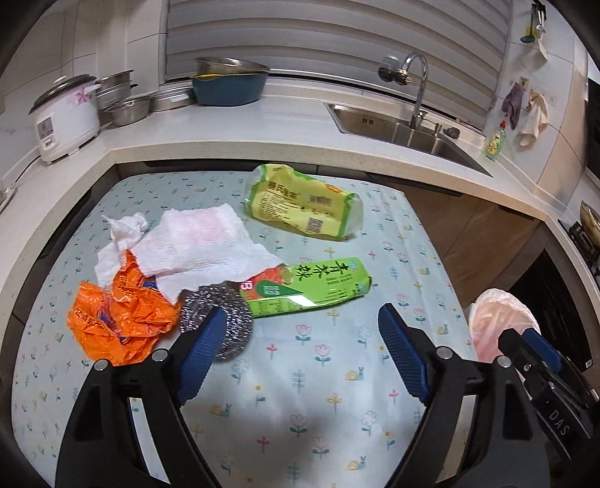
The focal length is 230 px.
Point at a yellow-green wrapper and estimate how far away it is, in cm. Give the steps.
Location: (300, 207)
Edges: (249, 185), (361, 221)
Apparent size = sqrt((361 - 249)^2 + (221 - 185)^2) = 118 px
True size ≈ 17.1 cm
Depth = focal length * true size / apparent size = 230 * 17.1 / 118 = 33.3 cm
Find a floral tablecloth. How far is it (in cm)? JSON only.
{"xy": [323, 375], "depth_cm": 20.1}
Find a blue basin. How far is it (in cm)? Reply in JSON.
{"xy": [229, 86], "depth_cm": 57.4}
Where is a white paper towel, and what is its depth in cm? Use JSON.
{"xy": [199, 244], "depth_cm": 26.1}
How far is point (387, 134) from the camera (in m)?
0.857
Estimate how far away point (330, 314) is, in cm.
25.2
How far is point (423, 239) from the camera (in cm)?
36.7
